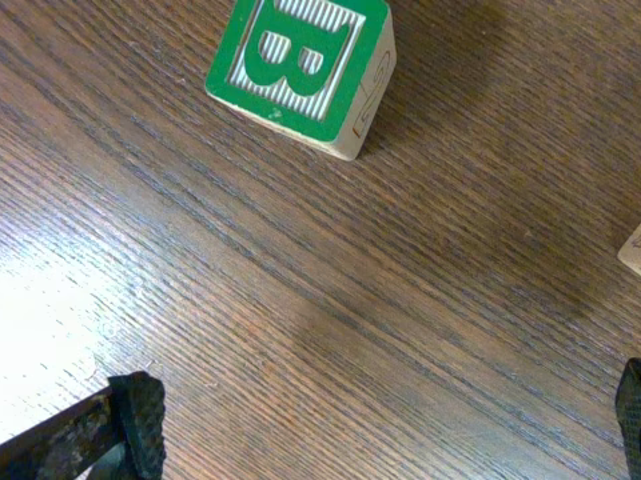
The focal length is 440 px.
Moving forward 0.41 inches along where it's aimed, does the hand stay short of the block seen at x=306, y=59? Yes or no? yes
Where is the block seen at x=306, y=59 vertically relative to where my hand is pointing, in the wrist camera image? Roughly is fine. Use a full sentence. To bring the jaws onto the block seen at x=306, y=59 vertically in the wrist view, the gripper should travel 3 inches up.
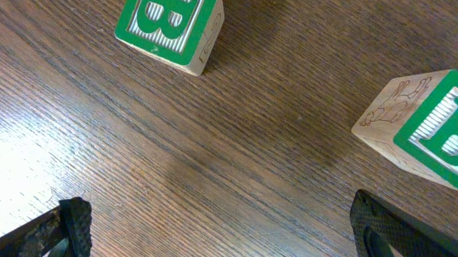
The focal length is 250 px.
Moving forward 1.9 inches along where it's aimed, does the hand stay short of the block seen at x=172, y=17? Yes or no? no
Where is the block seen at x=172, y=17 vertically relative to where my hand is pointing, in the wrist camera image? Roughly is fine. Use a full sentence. To bring the jaws onto the block seen at x=172, y=17 vertically in the wrist view, the gripper should travel 3 inches up.
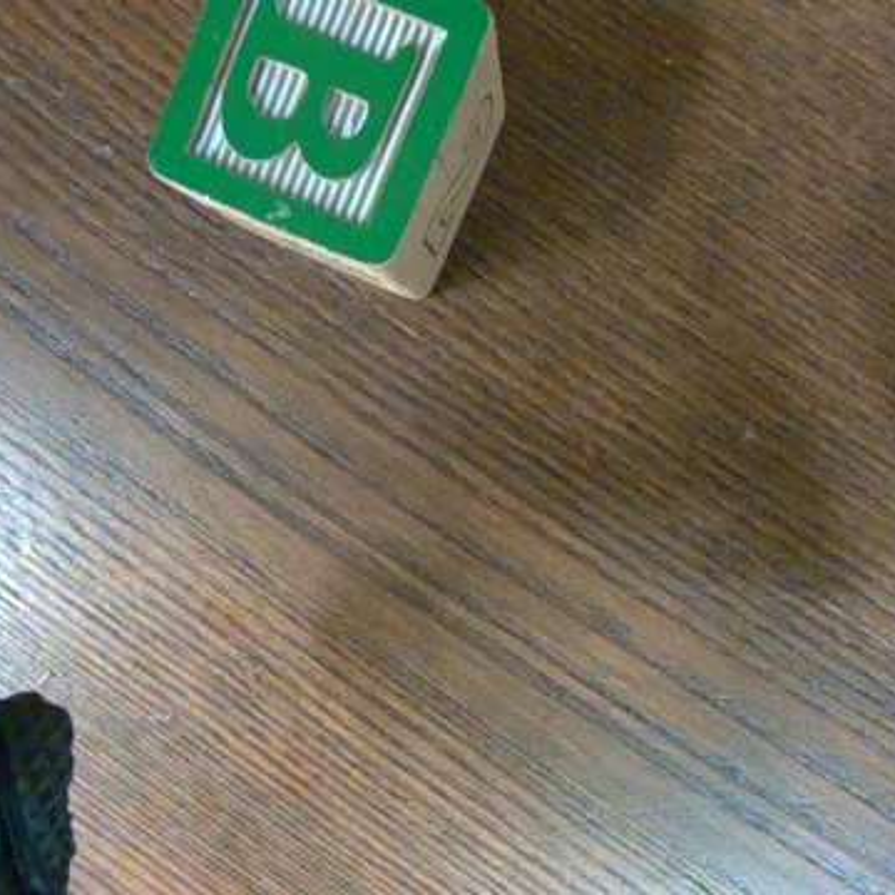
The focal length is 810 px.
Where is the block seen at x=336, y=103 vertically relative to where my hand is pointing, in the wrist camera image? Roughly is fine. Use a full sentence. To bring the jaws onto the block seen at x=336, y=103 vertically in the wrist view, the gripper should travel 3 inches up.
